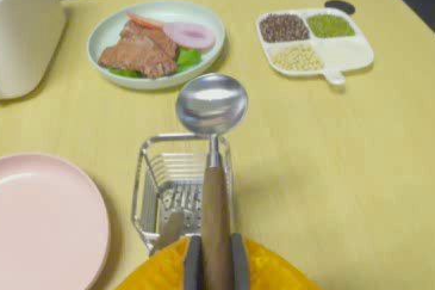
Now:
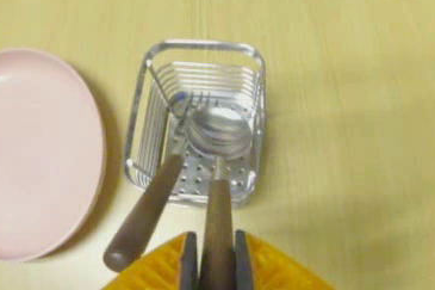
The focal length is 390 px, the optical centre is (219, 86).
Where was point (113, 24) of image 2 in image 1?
[107, 135]
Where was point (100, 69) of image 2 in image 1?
[100, 172]
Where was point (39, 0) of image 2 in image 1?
[41, 116]
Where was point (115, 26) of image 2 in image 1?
[108, 137]
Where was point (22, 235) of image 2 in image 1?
out of view
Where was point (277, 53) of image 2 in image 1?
[242, 150]
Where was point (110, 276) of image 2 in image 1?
out of view
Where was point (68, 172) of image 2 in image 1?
[78, 251]
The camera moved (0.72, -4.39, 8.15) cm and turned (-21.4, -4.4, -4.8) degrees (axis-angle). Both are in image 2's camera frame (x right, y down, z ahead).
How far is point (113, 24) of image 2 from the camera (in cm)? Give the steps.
In image 1: (107, 135)
Lens distortion: too large to triangulate
Depth ≈ 38.4 cm
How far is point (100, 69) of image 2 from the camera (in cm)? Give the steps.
In image 1: (100, 172)
Lens distortion: too large to triangulate
Depth ≈ 36.0 cm
